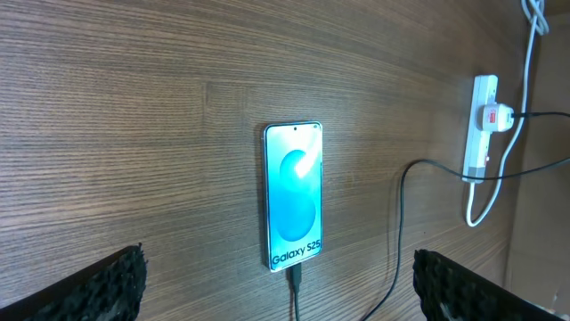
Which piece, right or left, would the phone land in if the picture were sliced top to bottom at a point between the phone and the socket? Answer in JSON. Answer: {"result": "left"}
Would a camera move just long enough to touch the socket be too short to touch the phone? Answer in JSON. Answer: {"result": "no"}
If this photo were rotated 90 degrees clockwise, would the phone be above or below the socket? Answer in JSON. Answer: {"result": "above"}
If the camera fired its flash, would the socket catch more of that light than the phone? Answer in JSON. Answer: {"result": "no"}
